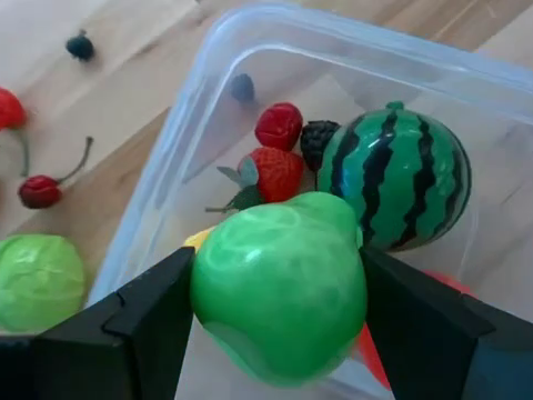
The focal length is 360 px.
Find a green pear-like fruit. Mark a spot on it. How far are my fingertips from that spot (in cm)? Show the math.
Where the fingertips would meet: at (283, 266), depth ≈ 11.0 cm
Green pear-like fruit: at (278, 279), depth ≈ 8.0 cm
Ahead = object depth - fingertip depth = 8.0 - 11.0 = -3.0 cm
Right of the fingertips ≈ -0.4 cm
Down from the fingertips ≈ -0.2 cm
Distance = sqrt(ahead^2 + right^2 + down^2) = sqrt((-3.0)^2 + (-0.4)^2 + (-0.2)^2) = 3.0 cm
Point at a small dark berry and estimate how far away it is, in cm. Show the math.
Position in the image: (241, 83)
Edge pixels: (242, 73), (242, 102)
Size in the image = 102 - 73 = 29 px
Actual size ≈ 1.8 cm
Depth = focal length * actual size / size in the image = 360 * 1.8 / 29 = 22.3 cm
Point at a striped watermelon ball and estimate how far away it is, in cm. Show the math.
Position in the image: (394, 168)
Edge pixels: (352, 122), (446, 231)
Size in the image = sqrt((446 - 352)^2 + (231 - 122)^2) = 144 px
Actual size ≈ 5.4 cm
Depth = focal length * actual size / size in the image = 360 * 5.4 / 144 = 13.5 cm
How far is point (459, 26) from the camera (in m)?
0.206
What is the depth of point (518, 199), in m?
0.187
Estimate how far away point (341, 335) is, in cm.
8.3
